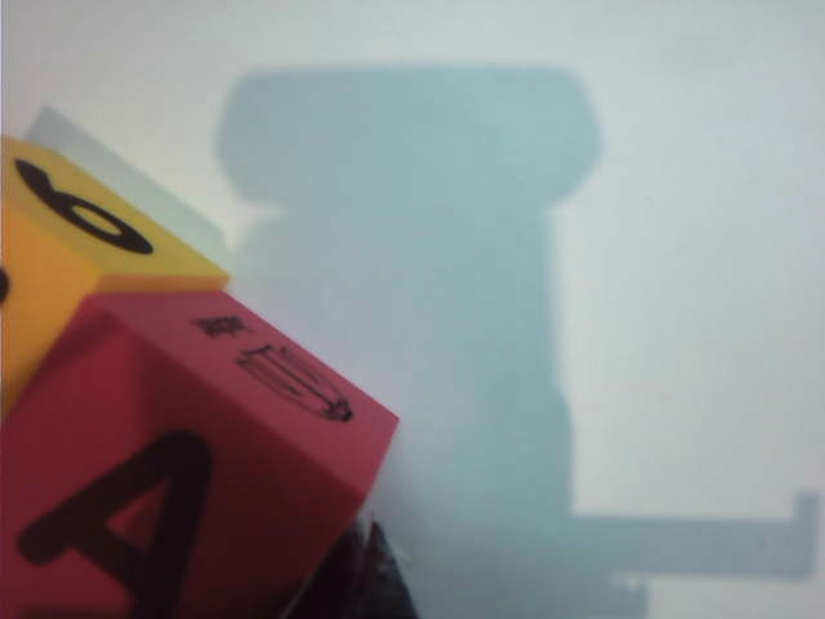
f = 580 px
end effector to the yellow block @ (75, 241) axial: 0.7 in.
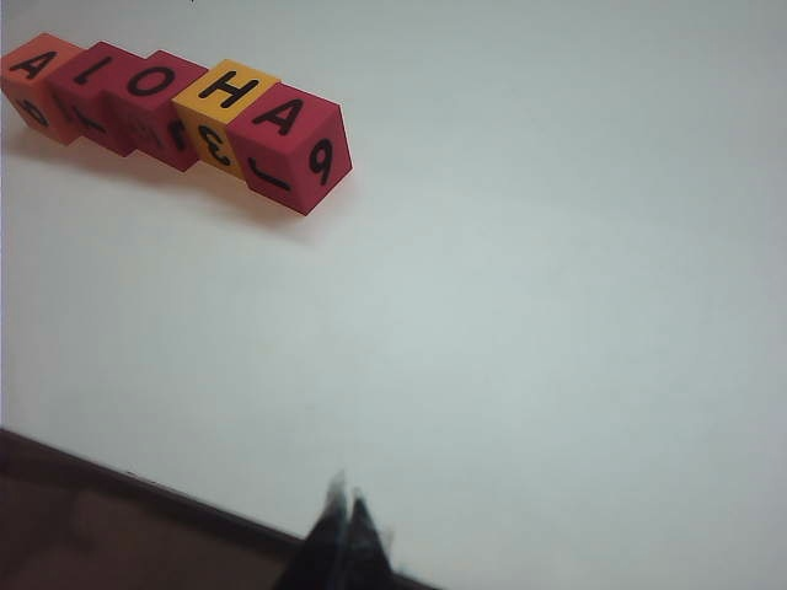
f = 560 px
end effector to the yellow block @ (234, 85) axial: 12.2 in.
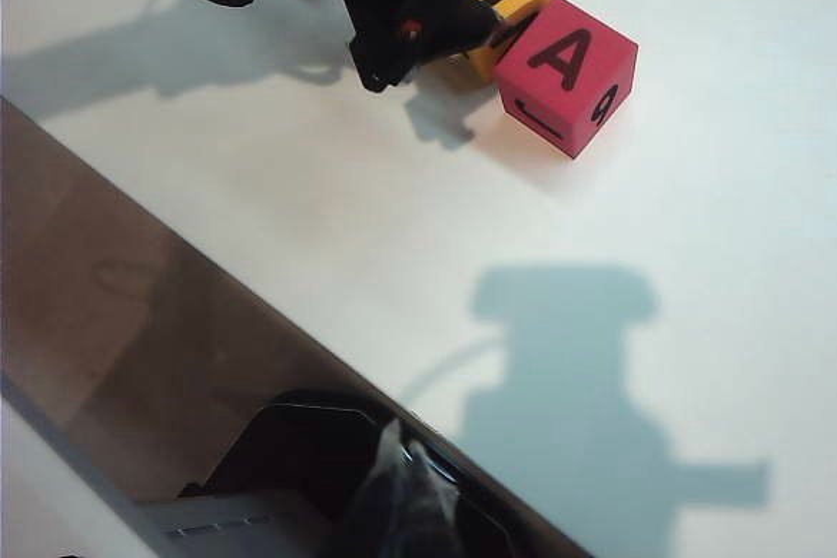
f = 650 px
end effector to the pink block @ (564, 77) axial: 9.5 in.
